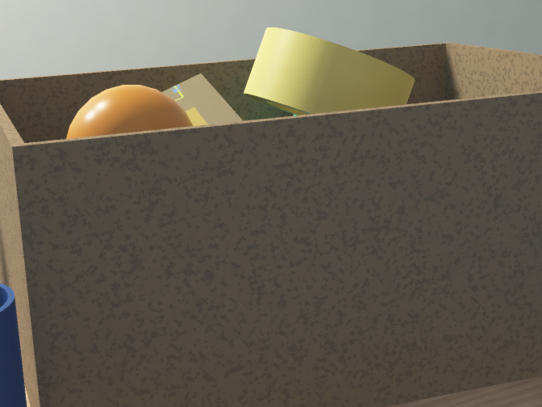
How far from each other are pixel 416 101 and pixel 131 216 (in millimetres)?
428

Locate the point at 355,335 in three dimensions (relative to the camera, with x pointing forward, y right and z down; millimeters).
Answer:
(539, 46, 73)

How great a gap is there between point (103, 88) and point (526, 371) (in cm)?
38.0

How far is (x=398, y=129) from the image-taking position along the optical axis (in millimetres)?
520

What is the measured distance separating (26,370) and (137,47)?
2.416 meters

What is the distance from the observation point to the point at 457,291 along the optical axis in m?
0.555

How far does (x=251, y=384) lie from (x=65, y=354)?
0.102 meters

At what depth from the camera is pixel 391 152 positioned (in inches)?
20.55

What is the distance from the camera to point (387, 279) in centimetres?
53.8

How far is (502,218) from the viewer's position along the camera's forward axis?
0.554m

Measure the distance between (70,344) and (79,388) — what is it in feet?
0.081

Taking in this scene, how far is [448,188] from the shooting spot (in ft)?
1.767

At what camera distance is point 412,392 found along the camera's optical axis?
0.560 metres

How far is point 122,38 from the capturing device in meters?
2.874

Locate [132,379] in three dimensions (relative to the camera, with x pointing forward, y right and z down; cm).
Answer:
(50.1, -7.1, 9.1)

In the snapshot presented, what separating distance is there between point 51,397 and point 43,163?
0.393ft

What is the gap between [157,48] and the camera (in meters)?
2.935

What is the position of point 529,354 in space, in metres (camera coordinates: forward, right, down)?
(0.582, 0.152, 0.089)
